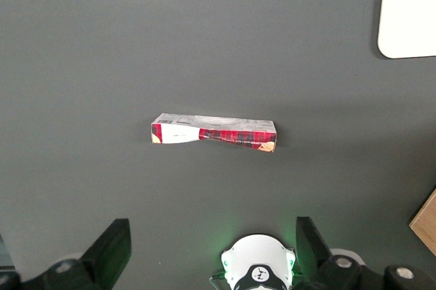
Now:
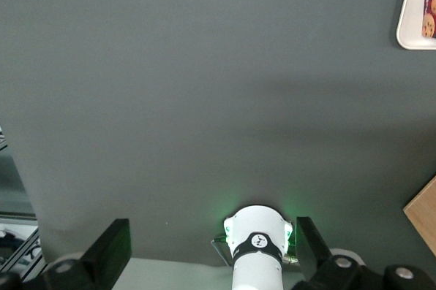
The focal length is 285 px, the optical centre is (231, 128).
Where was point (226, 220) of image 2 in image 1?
[223, 253]
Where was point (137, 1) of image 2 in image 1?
[114, 31]
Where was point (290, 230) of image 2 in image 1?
[293, 259]
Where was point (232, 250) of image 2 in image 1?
[232, 287]
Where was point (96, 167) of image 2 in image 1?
[80, 208]
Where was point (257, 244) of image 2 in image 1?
[258, 278]
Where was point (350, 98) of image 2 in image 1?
[339, 112]
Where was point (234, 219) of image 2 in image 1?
[232, 252]
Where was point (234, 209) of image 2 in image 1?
[231, 240]
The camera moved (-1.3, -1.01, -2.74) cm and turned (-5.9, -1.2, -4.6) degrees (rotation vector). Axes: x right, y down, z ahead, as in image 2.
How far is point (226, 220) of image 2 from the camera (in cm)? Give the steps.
In image 1: (223, 253)
Lens distortion: small
With the camera's turn undone = (223, 253) rotated by (5.9, 1.2, 4.6) degrees = (221, 219)
Parallax in x = 221 − 226 = -5 px, too small to triangulate
Estimated depth ≈ 78.0 cm
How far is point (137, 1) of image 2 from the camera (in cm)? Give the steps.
In image 1: (114, 31)
Lens distortion: small
With the camera's turn undone = (114, 31) rotated by (5.9, 1.2, 4.6) degrees = (126, -11)
Parallax in y = -11 − 1 = -12 px
Pixels from centre = -11 − 128 = -139 px
Depth = (focal length × move down − pixels from centre × move ahead) / parallax = (285 × (-1.01) − (-139) × (-2.74)) / (-12) = (-287.85 − 380.86) / (-12) = -668.71 / (-12) = 55.7 cm
